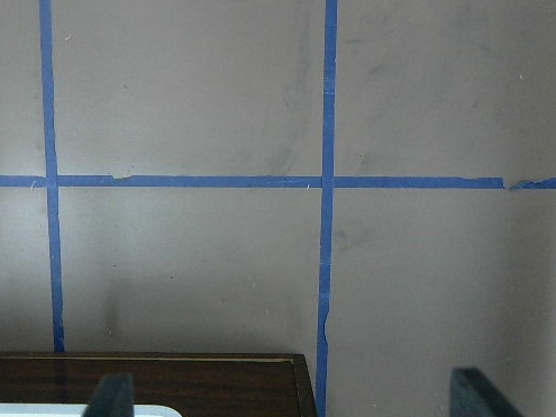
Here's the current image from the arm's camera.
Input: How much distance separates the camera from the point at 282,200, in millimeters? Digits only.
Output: 466
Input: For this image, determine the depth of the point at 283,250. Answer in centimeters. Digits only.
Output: 47.4
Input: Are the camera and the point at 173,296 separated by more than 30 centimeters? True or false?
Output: true
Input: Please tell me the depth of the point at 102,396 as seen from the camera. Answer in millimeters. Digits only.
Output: 130
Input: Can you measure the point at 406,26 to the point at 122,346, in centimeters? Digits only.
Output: 38.4
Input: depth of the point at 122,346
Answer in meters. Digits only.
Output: 0.485
